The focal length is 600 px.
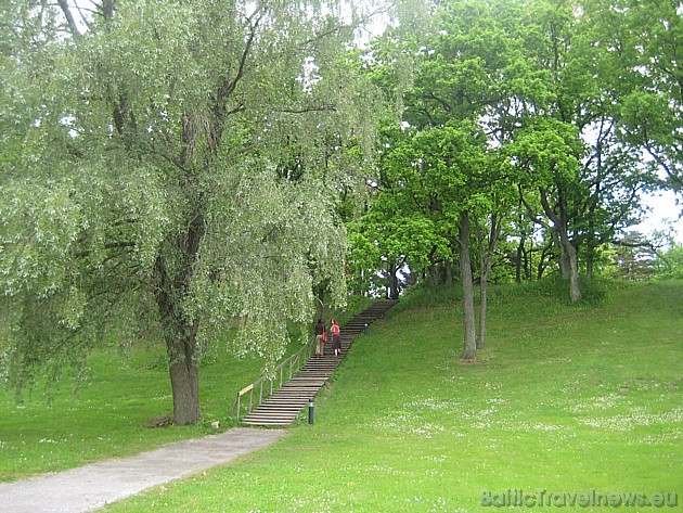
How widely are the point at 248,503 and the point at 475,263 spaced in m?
33.3

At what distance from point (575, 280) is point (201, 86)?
26854 millimetres

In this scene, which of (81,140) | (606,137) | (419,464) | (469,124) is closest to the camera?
(419,464)

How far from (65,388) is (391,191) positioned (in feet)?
60.1

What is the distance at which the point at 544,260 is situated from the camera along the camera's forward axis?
51750mm

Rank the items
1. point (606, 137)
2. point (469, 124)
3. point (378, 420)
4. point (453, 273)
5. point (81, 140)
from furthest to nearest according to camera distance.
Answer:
1. point (453, 273)
2. point (606, 137)
3. point (469, 124)
4. point (378, 420)
5. point (81, 140)

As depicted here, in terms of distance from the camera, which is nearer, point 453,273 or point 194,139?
point 194,139

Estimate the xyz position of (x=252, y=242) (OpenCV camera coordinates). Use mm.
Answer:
(-2390, -377, 16109)

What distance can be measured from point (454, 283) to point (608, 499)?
3207cm

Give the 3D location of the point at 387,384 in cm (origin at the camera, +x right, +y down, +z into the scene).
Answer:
(201, 559, 2634)

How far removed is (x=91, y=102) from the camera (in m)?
15.6

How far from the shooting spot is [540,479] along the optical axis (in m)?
12.4

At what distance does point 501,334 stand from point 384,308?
10.4m

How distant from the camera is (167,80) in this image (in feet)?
51.1

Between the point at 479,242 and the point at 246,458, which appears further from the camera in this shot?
the point at 479,242

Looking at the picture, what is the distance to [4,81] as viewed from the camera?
14.3 m

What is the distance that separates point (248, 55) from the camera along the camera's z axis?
18531 mm

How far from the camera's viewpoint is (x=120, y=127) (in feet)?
54.8

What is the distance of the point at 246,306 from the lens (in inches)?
611

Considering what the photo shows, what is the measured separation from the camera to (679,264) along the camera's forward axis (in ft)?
174

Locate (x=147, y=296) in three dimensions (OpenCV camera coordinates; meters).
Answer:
(-5.84, 1.21, 18.19)

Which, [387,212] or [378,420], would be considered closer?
[378,420]

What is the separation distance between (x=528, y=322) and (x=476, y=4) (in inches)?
679
